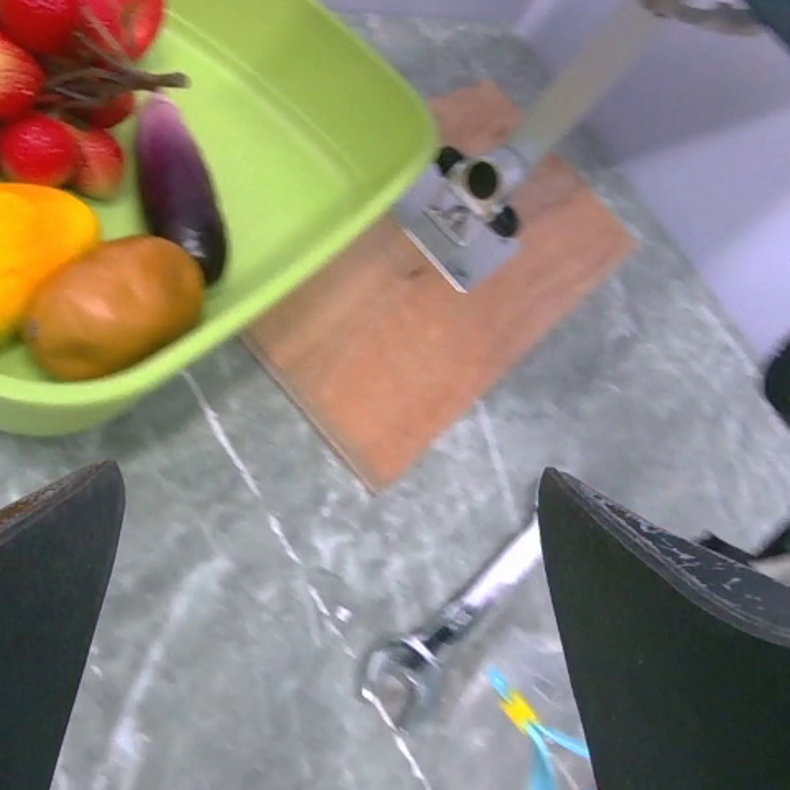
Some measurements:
Input: In the camera view, is neither 'the gripper is right of the purple eggplant' nor 'the purple eggplant is left of the gripper' false?
A. yes B. no
Output: A
Input: A gripper heading camera-left to come level with the purple eggplant halts here. Which error is this, overshot or stopped short?
A. overshot B. stopped short
Output: B
